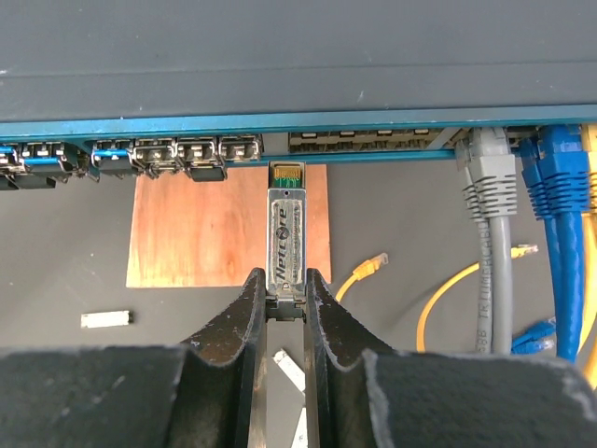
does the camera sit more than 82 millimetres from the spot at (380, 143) yes
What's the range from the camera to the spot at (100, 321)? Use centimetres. 39.1 centimetres
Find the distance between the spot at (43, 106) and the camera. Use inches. 4.6 inches
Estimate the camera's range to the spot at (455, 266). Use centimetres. 40.4 centimetres
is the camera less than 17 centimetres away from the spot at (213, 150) yes
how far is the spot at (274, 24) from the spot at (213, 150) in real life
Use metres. 0.048 metres
